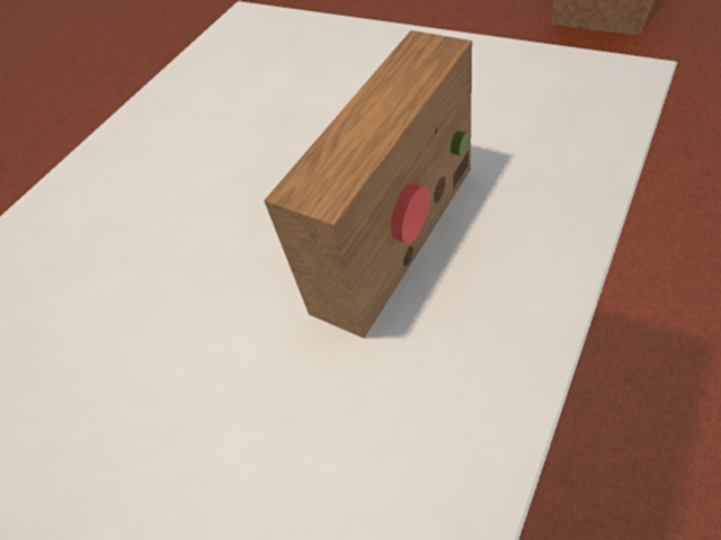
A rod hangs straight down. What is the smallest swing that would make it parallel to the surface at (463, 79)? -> roughly 0 deg
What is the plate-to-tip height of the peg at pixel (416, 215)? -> roughly 0.009 meters
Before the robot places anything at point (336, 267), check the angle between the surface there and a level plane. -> roughly 90 deg
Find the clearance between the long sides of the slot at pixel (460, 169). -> roughly 0.018 meters
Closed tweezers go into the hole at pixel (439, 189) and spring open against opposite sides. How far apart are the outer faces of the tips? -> roughly 0.023 meters
